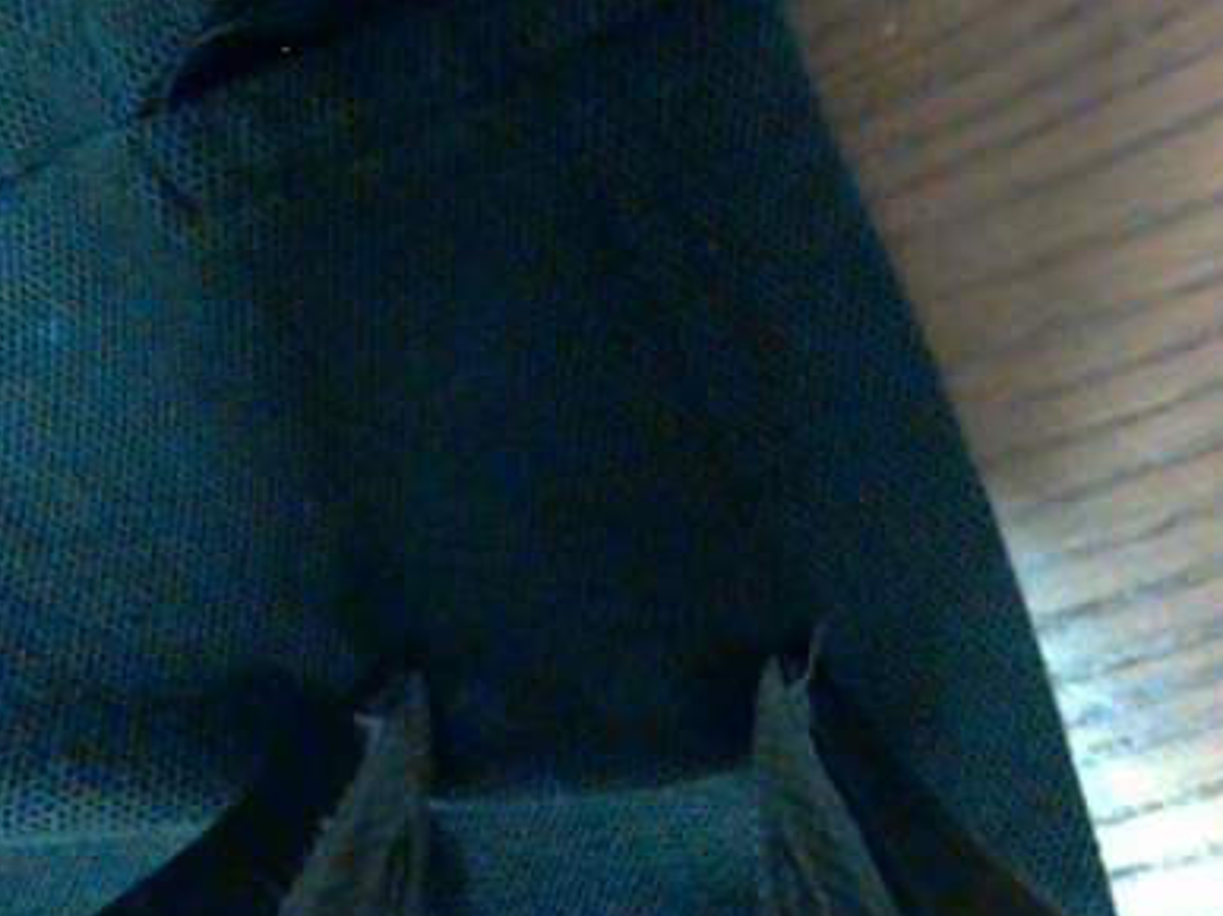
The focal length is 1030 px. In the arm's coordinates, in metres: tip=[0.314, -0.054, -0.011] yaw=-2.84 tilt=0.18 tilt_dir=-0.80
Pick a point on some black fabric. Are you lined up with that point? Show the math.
Black fabric: at (260, 330)
Spot straight below the gripper: (595, 735)
Offset right in the image ~ -0.028 m
Offset up in the image ~ 0.037 m
Image right, in the arm's axes = (cos(yaw), sin(yaw)) = (cos(-2.84), sin(-2.84)) = (-0.955, -0.297)
Image up, in the arm's axes = (-sin(yaw), cos(yaw)) = (0.297, -0.955)
Move = offset right * image right + offset up * image up = -0.028 * (-0.955, -0.297) + 0.037 * (0.297, -0.955) = (0.038, -0.027) m
New position = tip + move = (0.314, -0.054) + (0.038, -0.027) = (0.352, -0.081) m
Distance to move = sqrt(0.038**2 + (-0.027)**2) = 0.047 m
Lined up (within 0.02 m)? 0.047 >= 0.02, so no
